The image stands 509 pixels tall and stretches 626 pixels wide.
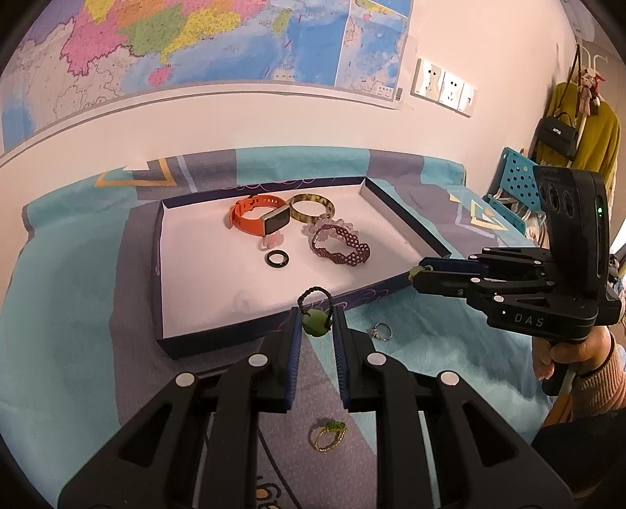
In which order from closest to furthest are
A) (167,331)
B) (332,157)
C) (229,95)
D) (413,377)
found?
(413,377), (167,331), (229,95), (332,157)

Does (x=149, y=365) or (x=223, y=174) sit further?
(x=223, y=174)

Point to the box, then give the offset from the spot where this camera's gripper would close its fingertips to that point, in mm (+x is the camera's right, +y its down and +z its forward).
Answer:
(403, 223), offset (119, -74, 179)

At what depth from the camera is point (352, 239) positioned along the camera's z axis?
10.61 inches

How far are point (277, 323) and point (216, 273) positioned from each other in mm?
85

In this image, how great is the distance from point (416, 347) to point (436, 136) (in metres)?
0.52

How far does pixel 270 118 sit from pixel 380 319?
329 mm

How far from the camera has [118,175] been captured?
25.9 cm

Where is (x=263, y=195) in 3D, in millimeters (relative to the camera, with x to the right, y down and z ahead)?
(-66, -73, 297)

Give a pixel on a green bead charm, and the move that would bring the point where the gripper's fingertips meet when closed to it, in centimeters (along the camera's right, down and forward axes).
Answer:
(315, 323), offset (0.0, 0.3, -0.7)

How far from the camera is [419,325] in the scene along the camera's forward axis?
0.682 ft

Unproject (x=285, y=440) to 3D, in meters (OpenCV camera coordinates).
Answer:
(-0.019, 0.123, 0.122)

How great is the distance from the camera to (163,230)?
23.8cm

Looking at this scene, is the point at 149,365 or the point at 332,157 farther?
the point at 332,157

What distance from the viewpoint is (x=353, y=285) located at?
0.23 meters

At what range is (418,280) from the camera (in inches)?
6.76

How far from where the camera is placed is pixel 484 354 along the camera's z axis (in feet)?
0.61

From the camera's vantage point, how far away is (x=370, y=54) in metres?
0.31

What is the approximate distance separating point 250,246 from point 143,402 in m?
0.18
